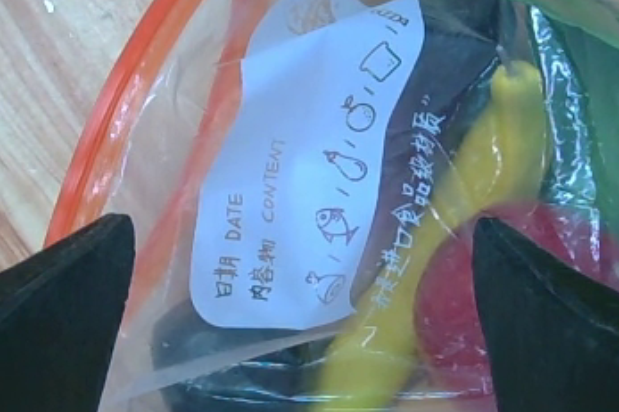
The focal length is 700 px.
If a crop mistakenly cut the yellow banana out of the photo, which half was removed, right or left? Right
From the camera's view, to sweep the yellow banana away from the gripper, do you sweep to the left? No
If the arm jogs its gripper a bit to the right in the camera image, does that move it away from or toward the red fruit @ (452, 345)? Toward
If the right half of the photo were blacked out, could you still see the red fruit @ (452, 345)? No
